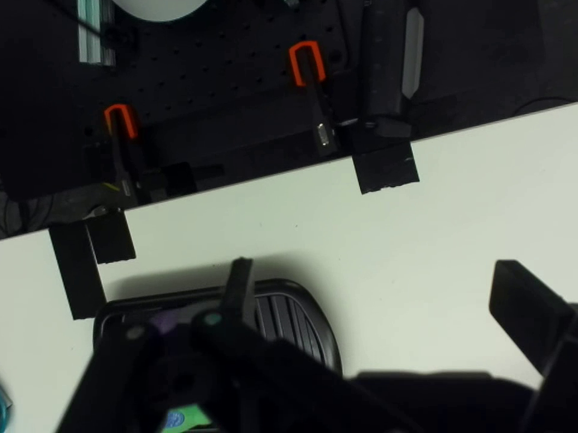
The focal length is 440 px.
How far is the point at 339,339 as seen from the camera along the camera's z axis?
1.395 feet

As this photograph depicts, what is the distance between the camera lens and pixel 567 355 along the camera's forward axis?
94mm

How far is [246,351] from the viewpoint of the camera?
95 mm

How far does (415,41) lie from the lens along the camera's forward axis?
37.8 centimetres

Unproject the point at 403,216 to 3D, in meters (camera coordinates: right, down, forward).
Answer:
(0.101, 0.000, 0.390)

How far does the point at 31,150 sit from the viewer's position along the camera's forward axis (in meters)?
0.525

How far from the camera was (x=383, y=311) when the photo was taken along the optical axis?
1.346 feet

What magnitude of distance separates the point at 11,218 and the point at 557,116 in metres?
1.700

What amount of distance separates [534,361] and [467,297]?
27.3 centimetres

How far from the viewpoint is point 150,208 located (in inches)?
17.71

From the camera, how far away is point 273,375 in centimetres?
8.7

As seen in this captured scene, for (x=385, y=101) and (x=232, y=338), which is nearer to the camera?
(x=232, y=338)

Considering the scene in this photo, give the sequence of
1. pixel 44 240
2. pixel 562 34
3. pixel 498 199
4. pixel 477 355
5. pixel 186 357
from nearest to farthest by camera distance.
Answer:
pixel 186 357 < pixel 498 199 < pixel 477 355 < pixel 44 240 < pixel 562 34

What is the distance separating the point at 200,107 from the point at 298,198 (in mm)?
147

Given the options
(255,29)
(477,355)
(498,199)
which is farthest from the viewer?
(255,29)

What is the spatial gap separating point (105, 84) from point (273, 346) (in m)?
0.462

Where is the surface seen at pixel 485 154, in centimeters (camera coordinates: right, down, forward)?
(16.2, -5.1, 36.5)

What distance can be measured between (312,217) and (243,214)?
0.068 meters

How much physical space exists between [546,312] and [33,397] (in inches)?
23.34

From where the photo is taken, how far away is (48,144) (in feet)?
1.693

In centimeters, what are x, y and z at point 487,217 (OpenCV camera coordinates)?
(16.7, 0.1, 37.3)

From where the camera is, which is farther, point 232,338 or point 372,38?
point 372,38

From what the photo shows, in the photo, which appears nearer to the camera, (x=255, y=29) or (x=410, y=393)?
(x=410, y=393)
